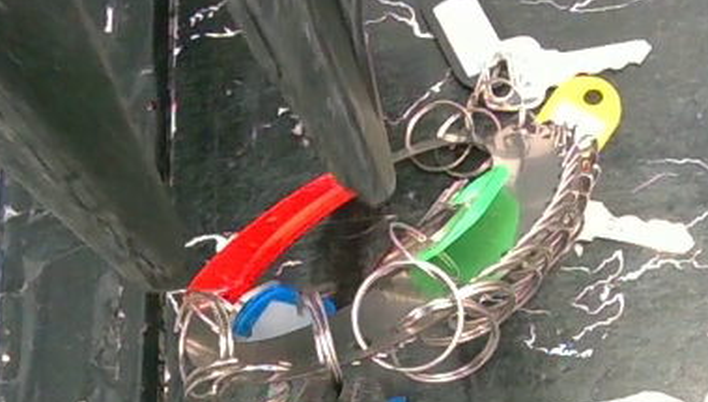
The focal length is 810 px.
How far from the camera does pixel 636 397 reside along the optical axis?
22.4cm

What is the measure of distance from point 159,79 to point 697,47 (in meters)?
0.187

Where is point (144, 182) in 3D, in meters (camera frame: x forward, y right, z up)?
(0.130, -0.033, 0.003)

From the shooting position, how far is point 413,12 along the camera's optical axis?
28.6 cm

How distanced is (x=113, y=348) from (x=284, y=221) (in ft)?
0.306

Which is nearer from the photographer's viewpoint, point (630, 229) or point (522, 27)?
point (630, 229)

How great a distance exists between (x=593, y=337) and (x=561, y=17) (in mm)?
105

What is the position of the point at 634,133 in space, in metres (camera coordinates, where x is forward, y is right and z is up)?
(0.249, 0.086, 0.020)

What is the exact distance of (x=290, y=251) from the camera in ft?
0.885

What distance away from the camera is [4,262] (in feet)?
0.995

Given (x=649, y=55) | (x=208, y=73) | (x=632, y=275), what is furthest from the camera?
(x=208, y=73)

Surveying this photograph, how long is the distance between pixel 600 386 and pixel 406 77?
12.0cm

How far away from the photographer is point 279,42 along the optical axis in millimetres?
106

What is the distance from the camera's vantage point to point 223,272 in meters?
0.216

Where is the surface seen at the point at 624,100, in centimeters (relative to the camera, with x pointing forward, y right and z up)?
(25.4, 8.4, 3.1)

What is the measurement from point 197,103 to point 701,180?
0.173 metres

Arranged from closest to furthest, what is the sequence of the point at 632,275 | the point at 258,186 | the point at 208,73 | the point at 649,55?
the point at 632,275 → the point at 649,55 → the point at 258,186 → the point at 208,73

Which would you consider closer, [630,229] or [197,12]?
[630,229]

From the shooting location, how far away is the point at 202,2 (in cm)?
31.5

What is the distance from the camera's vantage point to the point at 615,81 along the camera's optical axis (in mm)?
257

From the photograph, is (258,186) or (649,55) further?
(258,186)

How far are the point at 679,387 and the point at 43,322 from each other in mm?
216

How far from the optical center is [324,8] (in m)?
0.118
